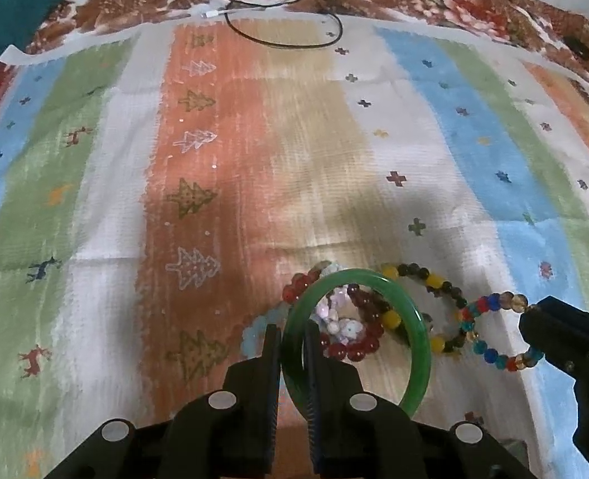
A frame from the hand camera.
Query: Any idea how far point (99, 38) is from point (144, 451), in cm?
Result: 60.4cm.
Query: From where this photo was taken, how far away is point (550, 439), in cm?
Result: 19.1cm.
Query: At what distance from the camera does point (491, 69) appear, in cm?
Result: 47.9cm.
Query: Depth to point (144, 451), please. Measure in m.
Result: 0.059m.
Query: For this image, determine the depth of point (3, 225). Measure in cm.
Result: 25.1cm.
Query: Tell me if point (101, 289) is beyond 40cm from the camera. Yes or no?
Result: No.
